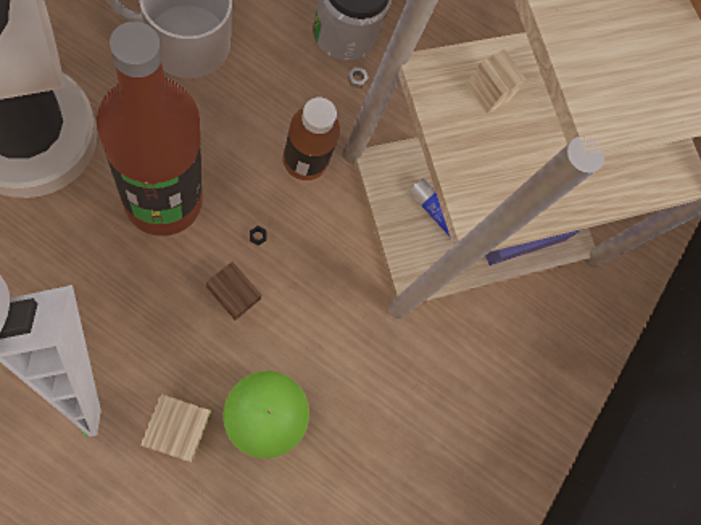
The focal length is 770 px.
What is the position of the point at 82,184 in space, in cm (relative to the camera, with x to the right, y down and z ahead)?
(-26.1, -7.6, 75.0)

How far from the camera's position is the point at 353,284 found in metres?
0.77

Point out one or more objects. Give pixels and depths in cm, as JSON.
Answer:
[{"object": "bottle", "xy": [150, 136], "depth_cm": 55.0}, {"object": "jar", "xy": [352, 7], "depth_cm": 73.9}, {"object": "block", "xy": [234, 290], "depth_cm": 72.7}]

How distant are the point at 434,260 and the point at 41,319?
0.46 meters

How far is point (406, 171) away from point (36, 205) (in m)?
0.37

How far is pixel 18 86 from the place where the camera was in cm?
56.5

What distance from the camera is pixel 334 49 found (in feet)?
2.65

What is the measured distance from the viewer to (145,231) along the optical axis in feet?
2.44

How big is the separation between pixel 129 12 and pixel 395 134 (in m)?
0.30

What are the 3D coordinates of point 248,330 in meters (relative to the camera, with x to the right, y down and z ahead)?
(-0.097, 0.065, 0.743)

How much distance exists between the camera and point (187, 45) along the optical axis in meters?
0.73

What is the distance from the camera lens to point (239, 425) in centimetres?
66.1

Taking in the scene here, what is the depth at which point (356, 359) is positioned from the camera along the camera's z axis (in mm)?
754

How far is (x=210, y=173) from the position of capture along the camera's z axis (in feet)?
2.54
